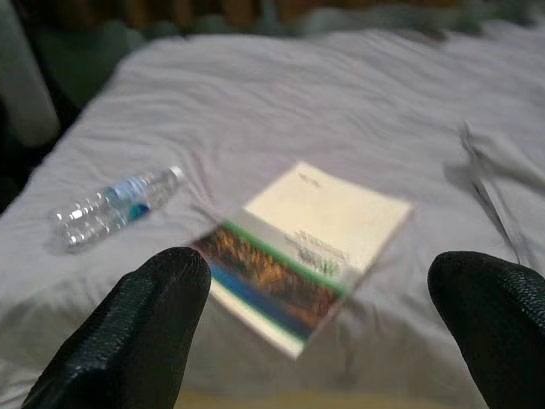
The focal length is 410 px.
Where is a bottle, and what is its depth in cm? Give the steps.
Pixel: (81, 224)
Endpoints: (53, 236), (181, 180)
Span in the image = √((181 − 53)² + (236 − 180)²) = 140 px
True span ≈ 20.2 cm
Depth = focal length × true span / span in the image = 410 × 20.2 / 140 = 59.2 cm
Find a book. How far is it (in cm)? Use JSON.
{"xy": [286, 260], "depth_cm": 53.2}
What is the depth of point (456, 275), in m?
0.093
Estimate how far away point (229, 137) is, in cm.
78.4
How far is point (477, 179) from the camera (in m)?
0.613
